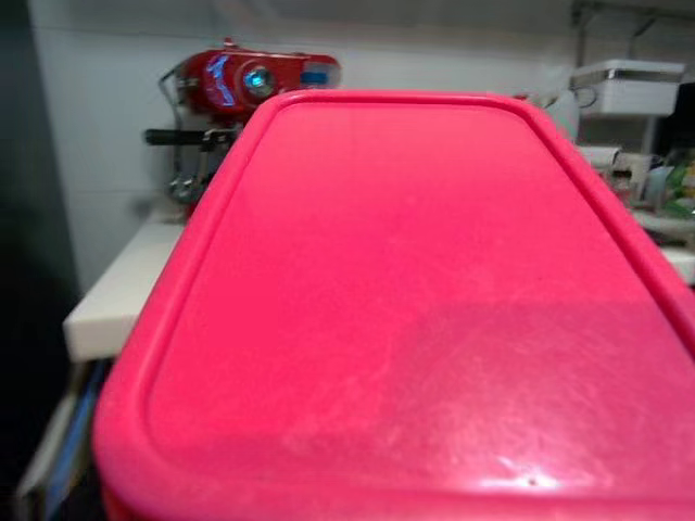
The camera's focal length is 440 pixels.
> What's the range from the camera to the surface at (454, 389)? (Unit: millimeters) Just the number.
100
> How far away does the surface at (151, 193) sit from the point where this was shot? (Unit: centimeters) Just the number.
83.5
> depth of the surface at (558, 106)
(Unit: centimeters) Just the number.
86.4
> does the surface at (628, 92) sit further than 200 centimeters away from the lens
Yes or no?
no
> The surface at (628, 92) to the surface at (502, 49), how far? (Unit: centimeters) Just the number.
27.9
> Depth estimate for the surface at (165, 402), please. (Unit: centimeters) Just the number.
10.0
